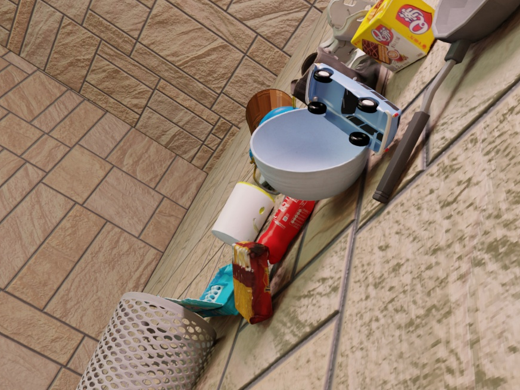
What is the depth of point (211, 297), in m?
0.831
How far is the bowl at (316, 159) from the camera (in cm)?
68.5
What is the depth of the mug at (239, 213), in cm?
102.3
